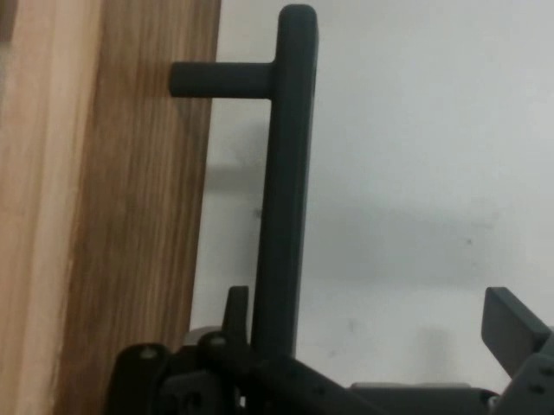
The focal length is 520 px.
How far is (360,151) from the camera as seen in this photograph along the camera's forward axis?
0.259 meters

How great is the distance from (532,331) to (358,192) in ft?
0.414

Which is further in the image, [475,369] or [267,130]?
[267,130]

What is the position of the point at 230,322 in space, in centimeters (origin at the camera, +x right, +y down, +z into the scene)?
(-1.3, 3.2, 14.4)

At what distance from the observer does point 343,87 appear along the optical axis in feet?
0.869

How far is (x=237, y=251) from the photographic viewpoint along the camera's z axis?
26.2cm

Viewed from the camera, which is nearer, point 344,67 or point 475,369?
point 475,369

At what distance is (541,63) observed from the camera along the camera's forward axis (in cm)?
25.0

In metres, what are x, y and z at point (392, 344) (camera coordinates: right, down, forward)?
(0.053, 0.064, 0.243)

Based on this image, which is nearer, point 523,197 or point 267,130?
point 523,197

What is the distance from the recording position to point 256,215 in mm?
263

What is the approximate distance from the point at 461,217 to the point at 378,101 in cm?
6.9

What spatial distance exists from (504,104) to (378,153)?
0.062 m

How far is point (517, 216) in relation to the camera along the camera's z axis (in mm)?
242

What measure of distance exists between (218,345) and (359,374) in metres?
0.136

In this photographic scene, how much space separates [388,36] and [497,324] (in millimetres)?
159

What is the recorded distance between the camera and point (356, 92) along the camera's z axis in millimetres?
263

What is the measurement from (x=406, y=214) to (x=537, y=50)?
100mm

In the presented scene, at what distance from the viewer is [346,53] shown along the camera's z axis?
0.267 m

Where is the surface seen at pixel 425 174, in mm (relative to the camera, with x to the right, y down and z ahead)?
(71, -16, 252)

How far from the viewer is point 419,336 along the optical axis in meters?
0.241
